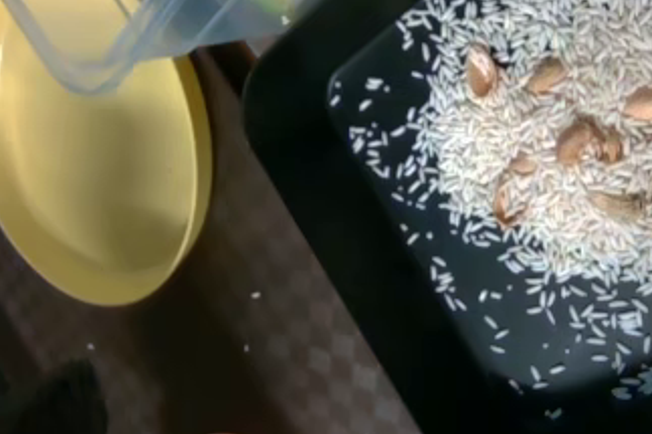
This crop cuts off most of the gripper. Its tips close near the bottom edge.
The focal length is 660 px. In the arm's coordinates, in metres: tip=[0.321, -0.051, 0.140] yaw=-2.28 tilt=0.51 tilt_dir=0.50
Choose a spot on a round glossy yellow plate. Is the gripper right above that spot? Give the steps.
Round glossy yellow plate: at (93, 162)
Where the gripper would land: (620, 185)
Gap right in the image ≈ -0.275 m
Gap up in the image ≈ -0.024 m (measured parallel to the ground, though from here the point appears above the landing spot)
Image right, in the arm's axes = (cos(yaw), sin(yaw)) = (cos(-2.28), sin(-2.28)) = (-0.651, -0.759)
Image up, in the arm's axes = (-sin(yaw), cos(yaw)) = (0.759, -0.651)
Move = gap right × image right + gap up × image up = -0.275 × (-0.651, -0.759) + (-0.024) × (0.759, -0.651) = (0.161, 0.224) m
Target = tip + move = (0.321, -0.051) + (0.161, 0.224) = (0.482, 0.173) m
Distance to move = √(0.161² + 0.224²) = 0.276 m
Lined up (within 0.02 m)? 0.276 ≥ 0.02, so no
